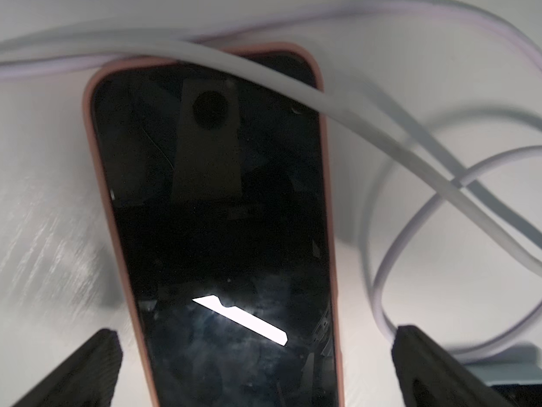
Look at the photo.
- tool tip to the phone at pixel (x=210, y=151), in tool frame
Give it in m.
= left: 0.016, up: 0.047, forward: 0.028
